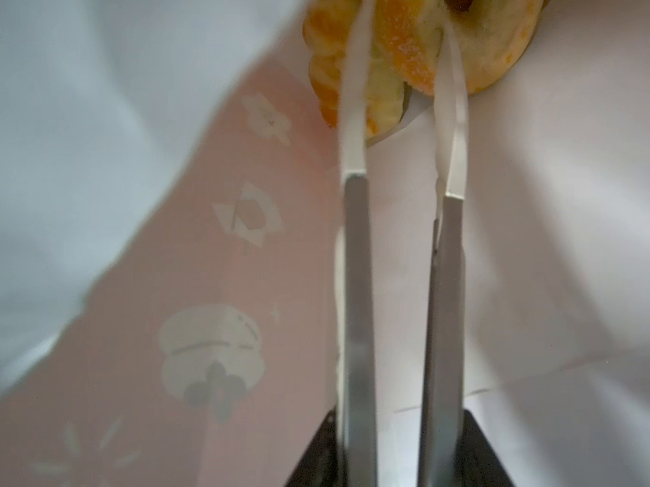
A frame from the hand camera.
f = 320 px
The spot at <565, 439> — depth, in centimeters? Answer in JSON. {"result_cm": 11.5}
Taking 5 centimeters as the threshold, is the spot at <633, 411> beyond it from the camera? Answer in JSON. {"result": true}
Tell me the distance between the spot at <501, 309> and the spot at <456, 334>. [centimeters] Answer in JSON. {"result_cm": 7.8}
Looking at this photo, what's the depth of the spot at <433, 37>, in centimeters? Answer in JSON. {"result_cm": 14.3}
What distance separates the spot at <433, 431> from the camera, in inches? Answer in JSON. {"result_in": 3.0}
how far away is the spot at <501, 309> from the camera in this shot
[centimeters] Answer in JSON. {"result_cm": 14.4}
